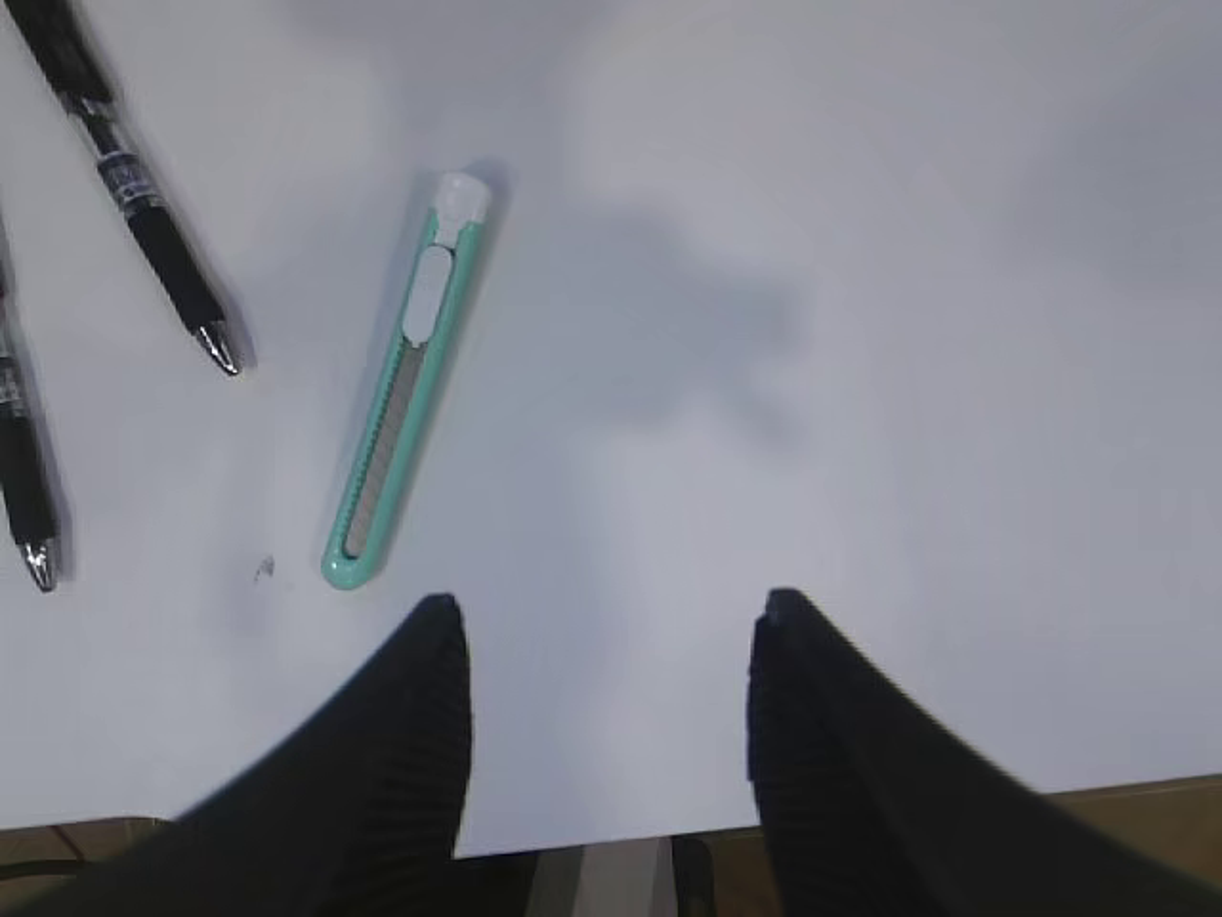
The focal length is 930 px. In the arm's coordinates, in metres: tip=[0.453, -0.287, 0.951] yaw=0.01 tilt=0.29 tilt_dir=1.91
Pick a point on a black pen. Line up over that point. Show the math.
Black pen: pixel (52, 37)
Spot straight below the gripper: (647, 426)
Error right in the picture ≈ -0.176 m
Error up in the picture ≈ 0.113 m
Picture right, in the arm's axes = (cos(yaw), sin(yaw)) = (cos(0.01), sin(0.01)) = (1.000, 0.010)
Picture up, in the arm's axes = (-sin(yaw), cos(yaw)) = (-0.010, 1.000)
Move = error right × picture right + error up × picture up = -0.176 × (1.000, 0.010) + 0.113 × (-0.010, 1.000) = (-0.177, 0.111) m
Target = tip + move = (0.453, -0.287) + (-0.177, 0.111) = (0.276, -0.176) m
Length of the move = √((-0.177)² + 0.111²) = 0.209 m
Lined up before moving (within 0.02 m)? 0.209 ≥ 0.02, so no
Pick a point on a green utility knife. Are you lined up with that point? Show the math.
Green utility knife: pixel (384, 463)
Spot straight below the gripper: (647, 426)
Error right in the picture ≈ -0.077 m
Error up in the picture ≈ -0.011 m
Picture right, in the arm's axes = (cos(yaw), sin(yaw)) = (cos(0.01), sin(0.01)) = (1.000, 0.010)
Picture up, in the arm's axes = (-sin(yaw), cos(yaw)) = (-0.010, 1.000)
Move = error right × picture right + error up × picture up = -0.077 × (1.000, 0.010) + (-0.011) × (-0.010, 1.000) = (-0.077, -0.012) m
Target = tip + move = (0.453, -0.287) + (-0.077, -0.012) = (0.376, -0.299) m
Length of the move = √((-0.077)² + (-0.012)²) = 0.078 m
Lined up (within 0.02 m)? 0.078 ≥ 0.02, so no
